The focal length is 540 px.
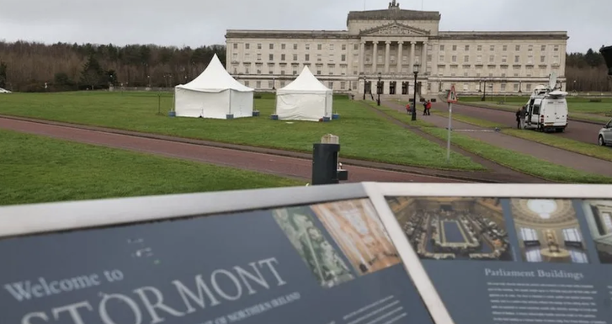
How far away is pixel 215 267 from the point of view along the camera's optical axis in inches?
117

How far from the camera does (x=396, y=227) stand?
405 cm

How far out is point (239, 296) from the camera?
290 centimetres

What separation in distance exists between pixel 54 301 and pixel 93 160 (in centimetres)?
1361

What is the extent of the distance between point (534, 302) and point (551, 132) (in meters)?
33.8

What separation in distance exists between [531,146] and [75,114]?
26218 millimetres

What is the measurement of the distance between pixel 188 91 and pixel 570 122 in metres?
29.8

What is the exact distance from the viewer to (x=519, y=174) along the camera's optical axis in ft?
51.9

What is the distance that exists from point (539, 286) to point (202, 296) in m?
2.36

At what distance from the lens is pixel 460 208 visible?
424 cm

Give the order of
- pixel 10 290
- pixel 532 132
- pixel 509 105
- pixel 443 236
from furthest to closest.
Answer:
pixel 509 105, pixel 532 132, pixel 443 236, pixel 10 290

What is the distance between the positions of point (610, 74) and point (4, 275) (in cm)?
1291

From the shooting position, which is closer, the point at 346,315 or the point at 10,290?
the point at 10,290

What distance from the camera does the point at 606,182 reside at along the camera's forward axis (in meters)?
14.9

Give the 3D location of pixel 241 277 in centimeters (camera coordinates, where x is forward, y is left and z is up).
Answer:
(300, 36, -64)

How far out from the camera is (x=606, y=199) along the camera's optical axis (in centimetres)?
431

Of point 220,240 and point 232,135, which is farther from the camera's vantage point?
point 232,135

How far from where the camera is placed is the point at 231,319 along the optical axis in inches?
110

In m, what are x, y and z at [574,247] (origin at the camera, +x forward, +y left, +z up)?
(4.01, -2.00, -0.64)

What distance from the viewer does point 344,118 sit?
133 ft

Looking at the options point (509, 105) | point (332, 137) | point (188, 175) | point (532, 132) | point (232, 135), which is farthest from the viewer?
point (509, 105)

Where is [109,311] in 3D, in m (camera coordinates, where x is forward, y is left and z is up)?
(2.48, 0.91, -0.69)

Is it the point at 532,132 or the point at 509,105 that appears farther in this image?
the point at 509,105
